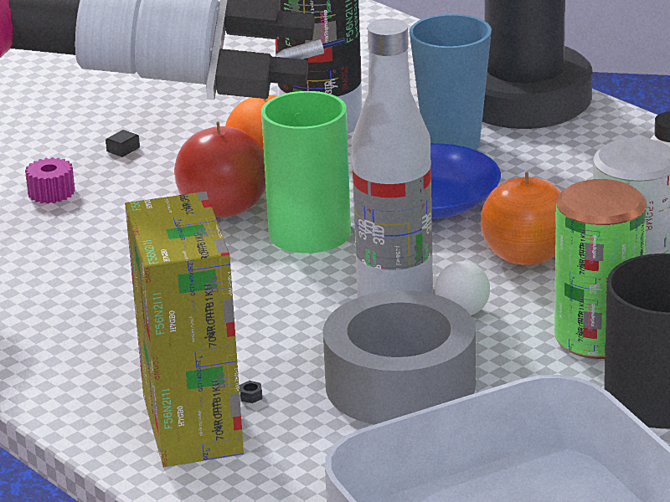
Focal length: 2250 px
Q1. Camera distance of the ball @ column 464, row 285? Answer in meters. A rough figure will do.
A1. 1.7 m.

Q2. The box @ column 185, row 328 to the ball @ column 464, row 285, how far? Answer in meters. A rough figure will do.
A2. 0.3 m.

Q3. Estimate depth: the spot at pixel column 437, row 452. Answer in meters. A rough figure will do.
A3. 1.5 m.

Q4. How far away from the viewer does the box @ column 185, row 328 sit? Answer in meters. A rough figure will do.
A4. 1.5 m.

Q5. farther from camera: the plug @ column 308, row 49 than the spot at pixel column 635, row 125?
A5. No.

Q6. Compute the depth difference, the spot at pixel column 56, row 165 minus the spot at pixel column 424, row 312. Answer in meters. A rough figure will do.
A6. 0.3 m.

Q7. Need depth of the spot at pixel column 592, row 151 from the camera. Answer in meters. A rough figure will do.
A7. 2.0 m.

